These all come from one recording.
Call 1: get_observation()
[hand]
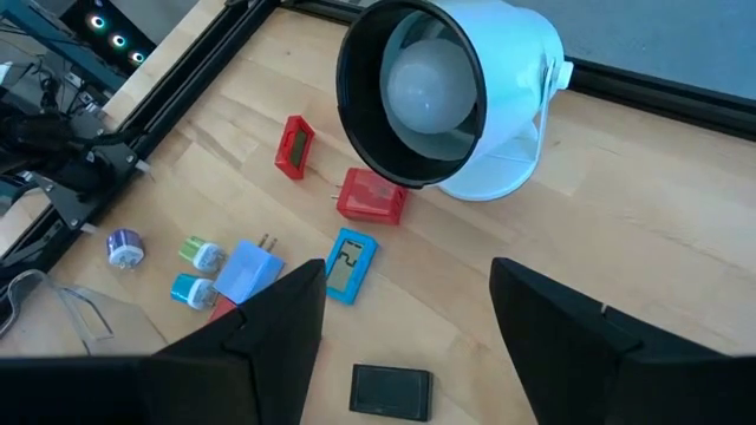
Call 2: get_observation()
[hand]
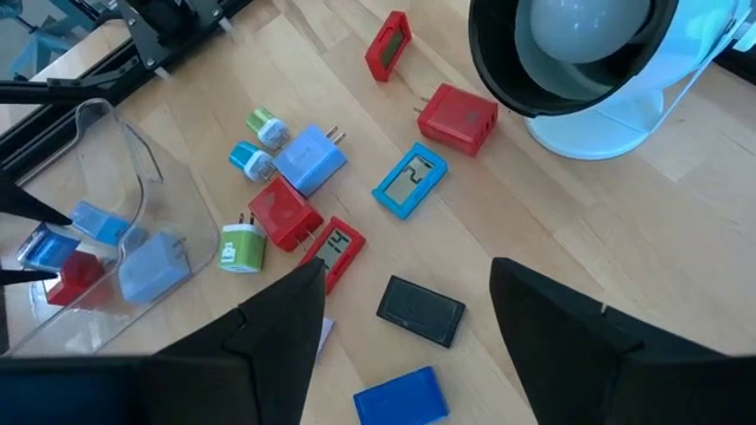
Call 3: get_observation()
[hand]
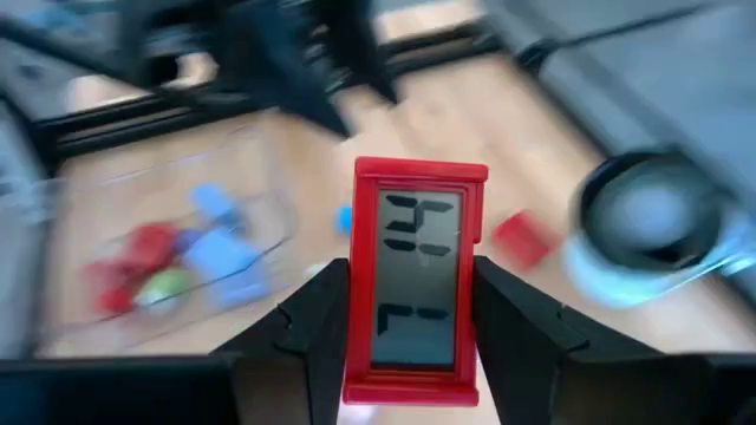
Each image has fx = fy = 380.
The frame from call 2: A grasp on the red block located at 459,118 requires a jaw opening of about 6.3 cm.
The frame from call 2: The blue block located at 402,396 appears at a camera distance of 27.6 cm.
